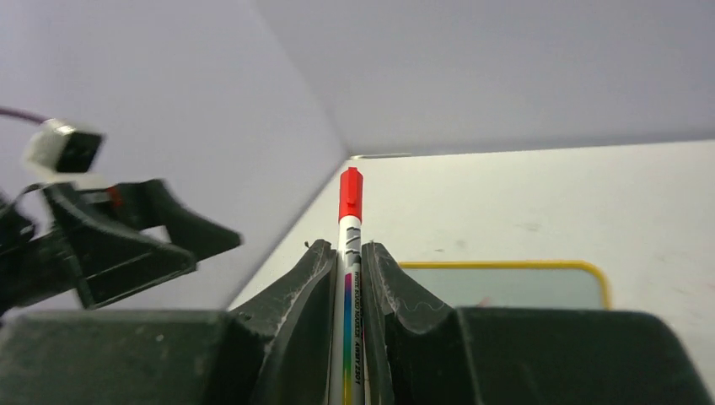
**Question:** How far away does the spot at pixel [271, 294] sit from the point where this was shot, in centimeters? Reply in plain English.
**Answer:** The spot at pixel [271, 294] has a depth from the camera of 8.5 centimeters.

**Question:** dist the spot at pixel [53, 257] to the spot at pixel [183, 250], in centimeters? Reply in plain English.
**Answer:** Straight-line distance, the spot at pixel [53, 257] to the spot at pixel [183, 250]: 11.6 centimeters.

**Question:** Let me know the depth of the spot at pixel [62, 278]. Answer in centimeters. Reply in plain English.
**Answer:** The scene depth at the spot at pixel [62, 278] is 30.0 centimeters.

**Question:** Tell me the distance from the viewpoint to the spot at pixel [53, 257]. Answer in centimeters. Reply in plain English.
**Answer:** The distance from the camera to the spot at pixel [53, 257] comes out to 29.7 centimeters.

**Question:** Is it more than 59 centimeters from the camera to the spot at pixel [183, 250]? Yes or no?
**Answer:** no

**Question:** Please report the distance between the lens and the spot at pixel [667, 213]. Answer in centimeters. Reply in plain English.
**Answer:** The image puts the spot at pixel [667, 213] at a depth of 50.0 centimeters.

